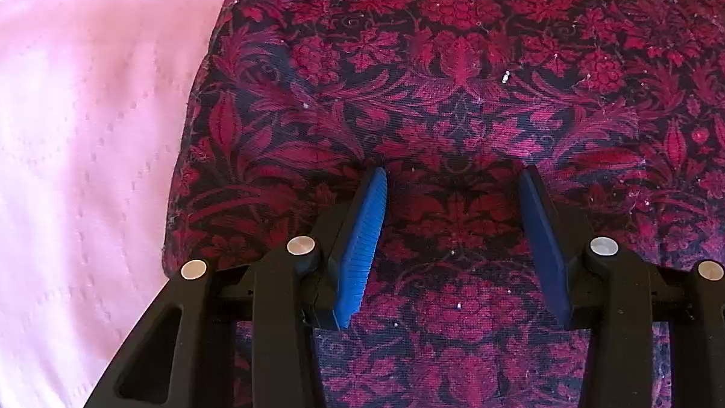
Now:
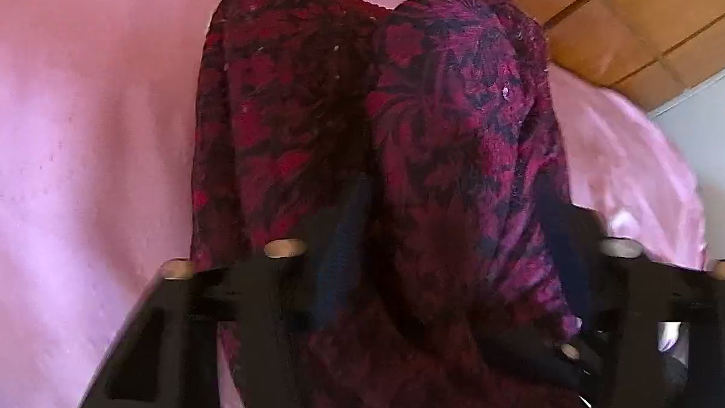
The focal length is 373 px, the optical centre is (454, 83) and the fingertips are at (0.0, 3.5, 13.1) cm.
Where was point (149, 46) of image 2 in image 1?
[167, 13]
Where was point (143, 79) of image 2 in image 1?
[152, 34]
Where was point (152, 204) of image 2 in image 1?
[142, 152]
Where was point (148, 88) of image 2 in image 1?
[159, 46]
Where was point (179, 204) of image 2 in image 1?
[169, 148]
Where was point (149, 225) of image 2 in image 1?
[136, 170]
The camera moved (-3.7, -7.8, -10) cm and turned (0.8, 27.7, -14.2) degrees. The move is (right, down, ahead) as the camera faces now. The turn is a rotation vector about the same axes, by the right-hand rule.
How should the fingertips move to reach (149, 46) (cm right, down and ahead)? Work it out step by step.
Match in image 1: (167, 13)
Lens distortion: too large to triangulate
Estimated depth ≈ 18.8 cm
Right of the camera ≈ -20.7 cm
Down from the camera ≈ -2.5 cm
Offset = (right, down, depth) − fingertips = (-20.7, -2.5, 18.8) − (0.0, 3.5, 13.1) = (-20.7, -6.0, 5.7) cm
Is that point where the fingertips would close? no
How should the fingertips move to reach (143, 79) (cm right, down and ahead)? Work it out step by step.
Match in image 1: (152, 34)
Lens distortion: too large to triangulate
Estimated depth ≈ 17.6 cm
Right of the camera ≈ -19.9 cm
Down from the camera ≈ -0.3 cm
Offset = (right, down, depth) − fingertips = (-19.9, -0.3, 17.6) − (0.0, 3.5, 13.1) = (-19.9, -3.8, 4.5) cm
Is that point where the fingertips would close? no
